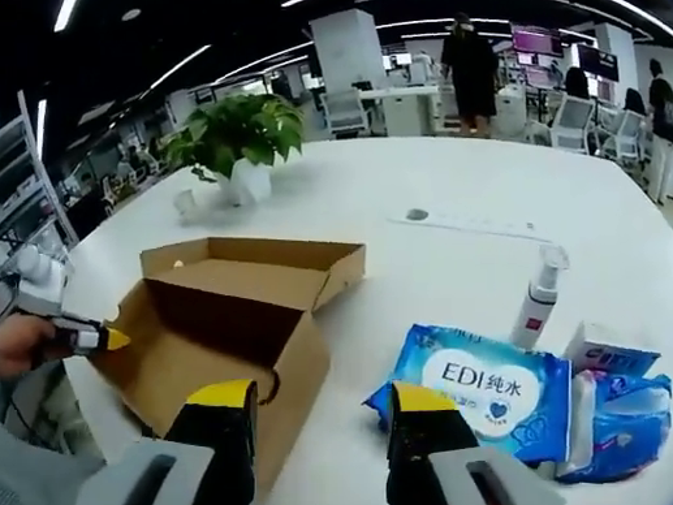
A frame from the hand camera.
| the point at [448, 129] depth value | 258.1 cm. |
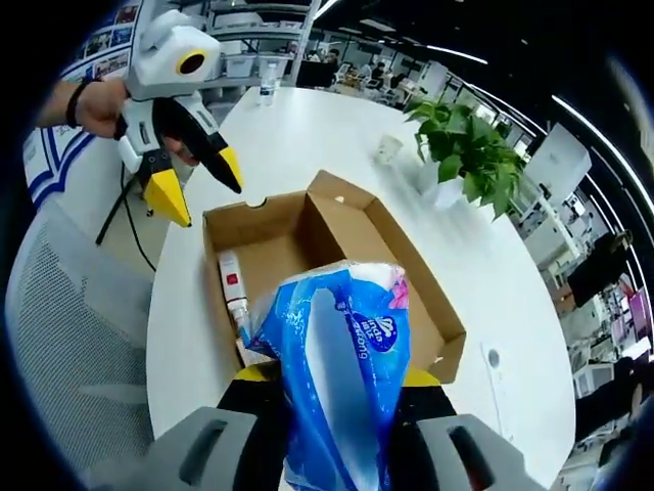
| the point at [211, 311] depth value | 25.8 cm. |
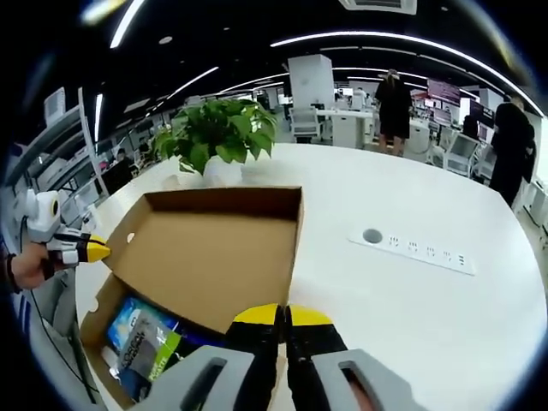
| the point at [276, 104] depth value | 479.9 cm. |
